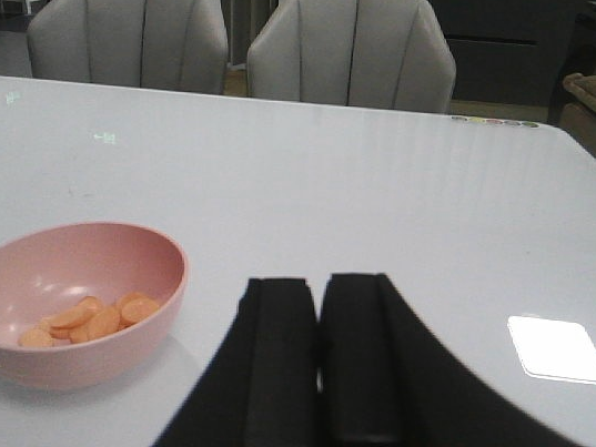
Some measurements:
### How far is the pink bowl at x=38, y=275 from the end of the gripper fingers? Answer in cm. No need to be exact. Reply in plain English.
Around 32 cm to the pink bowl.

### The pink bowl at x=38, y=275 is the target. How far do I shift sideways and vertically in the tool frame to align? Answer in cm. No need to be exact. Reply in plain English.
It's 19 cm to the left and 13 cm down.

